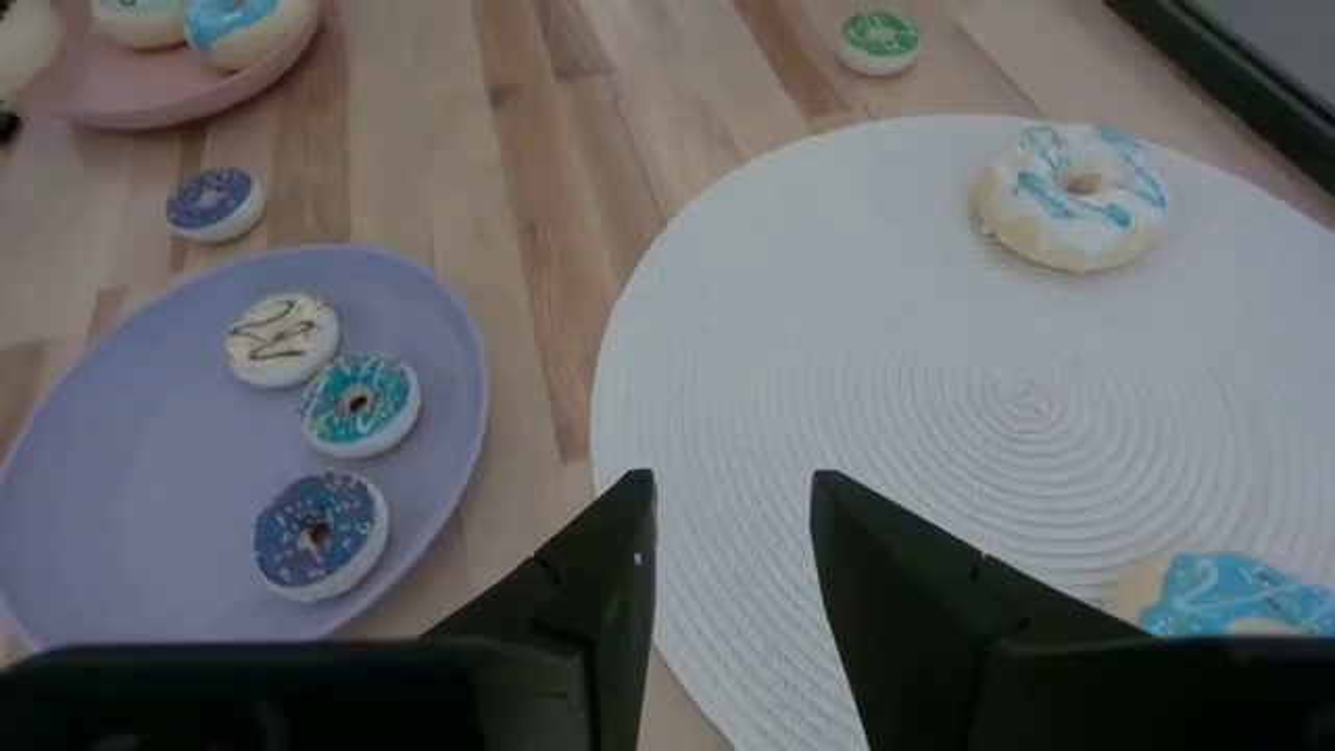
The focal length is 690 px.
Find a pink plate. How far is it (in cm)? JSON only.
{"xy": [109, 86], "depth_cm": 44.5}
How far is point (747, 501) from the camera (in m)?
0.270
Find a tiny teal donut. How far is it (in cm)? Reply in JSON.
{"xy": [363, 395], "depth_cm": 28.7}
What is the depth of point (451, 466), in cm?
27.8
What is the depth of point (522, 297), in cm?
33.5
